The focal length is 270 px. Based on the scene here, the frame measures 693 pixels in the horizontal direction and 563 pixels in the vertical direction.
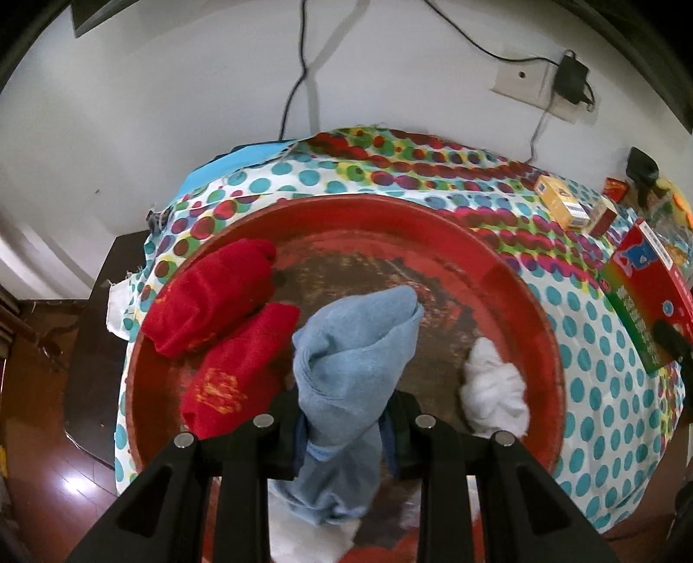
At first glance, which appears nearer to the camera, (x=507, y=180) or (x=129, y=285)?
(x=507, y=180)

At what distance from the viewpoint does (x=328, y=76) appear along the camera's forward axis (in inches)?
9.99

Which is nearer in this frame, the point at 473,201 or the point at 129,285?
the point at 473,201

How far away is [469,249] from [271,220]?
0.175m

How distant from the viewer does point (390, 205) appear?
22.1 cm

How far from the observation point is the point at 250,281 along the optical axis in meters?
0.170

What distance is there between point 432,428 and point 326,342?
0.042m

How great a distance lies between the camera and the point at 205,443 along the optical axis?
6.8cm

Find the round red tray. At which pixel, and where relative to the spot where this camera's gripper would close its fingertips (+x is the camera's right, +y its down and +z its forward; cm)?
[511,277], offset (13.8, -5.2, 5.4)

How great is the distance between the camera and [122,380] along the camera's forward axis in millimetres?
180

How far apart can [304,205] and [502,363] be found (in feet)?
0.672

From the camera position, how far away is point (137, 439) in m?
0.123

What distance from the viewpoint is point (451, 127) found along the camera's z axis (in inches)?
12.14

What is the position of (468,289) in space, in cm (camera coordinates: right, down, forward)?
(11.3, -0.8, 21.8)

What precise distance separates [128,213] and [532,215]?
2.472 ft

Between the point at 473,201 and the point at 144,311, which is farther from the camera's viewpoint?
the point at 473,201

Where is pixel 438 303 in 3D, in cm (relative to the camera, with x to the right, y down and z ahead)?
(8.1, 0.4, 21.3)

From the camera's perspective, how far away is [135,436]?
123 millimetres
